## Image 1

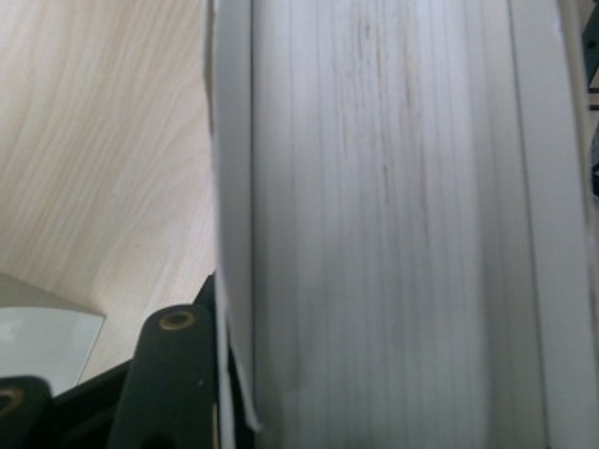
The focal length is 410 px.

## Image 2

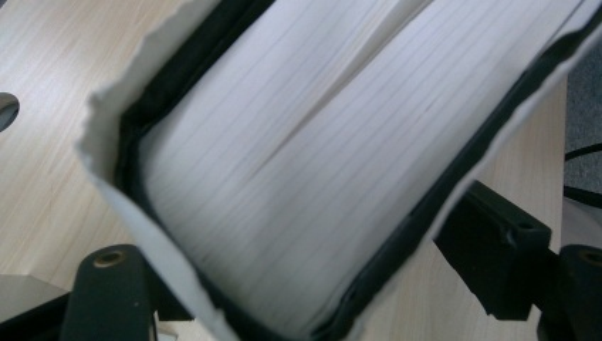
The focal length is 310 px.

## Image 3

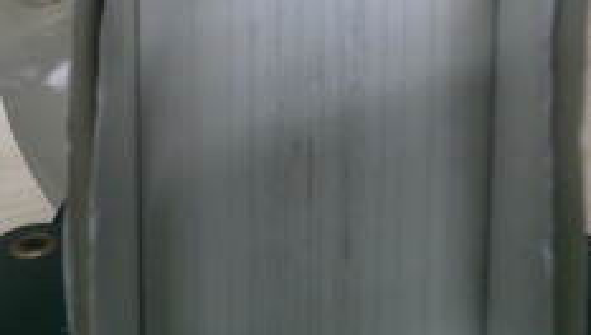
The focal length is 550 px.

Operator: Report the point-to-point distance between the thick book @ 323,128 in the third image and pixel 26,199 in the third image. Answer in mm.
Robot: 251
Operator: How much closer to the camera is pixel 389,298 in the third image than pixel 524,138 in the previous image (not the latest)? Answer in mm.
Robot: 200
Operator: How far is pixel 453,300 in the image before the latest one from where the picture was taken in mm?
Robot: 222
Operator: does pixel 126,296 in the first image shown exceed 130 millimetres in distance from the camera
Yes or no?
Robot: yes
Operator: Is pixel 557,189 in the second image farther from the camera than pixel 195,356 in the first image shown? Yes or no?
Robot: yes
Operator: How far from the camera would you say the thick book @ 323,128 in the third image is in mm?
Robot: 60
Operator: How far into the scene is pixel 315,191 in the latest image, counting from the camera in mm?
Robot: 61
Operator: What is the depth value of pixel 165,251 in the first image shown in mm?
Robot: 266
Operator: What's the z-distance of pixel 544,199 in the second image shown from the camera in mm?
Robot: 245
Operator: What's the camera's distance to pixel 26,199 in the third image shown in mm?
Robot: 267
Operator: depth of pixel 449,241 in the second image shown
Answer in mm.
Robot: 83
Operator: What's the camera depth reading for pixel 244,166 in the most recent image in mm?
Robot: 60
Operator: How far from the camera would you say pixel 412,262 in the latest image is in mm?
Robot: 64
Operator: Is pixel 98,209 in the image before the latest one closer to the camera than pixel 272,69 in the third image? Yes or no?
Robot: no
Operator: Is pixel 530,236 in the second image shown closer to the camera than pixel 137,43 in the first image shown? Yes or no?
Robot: yes
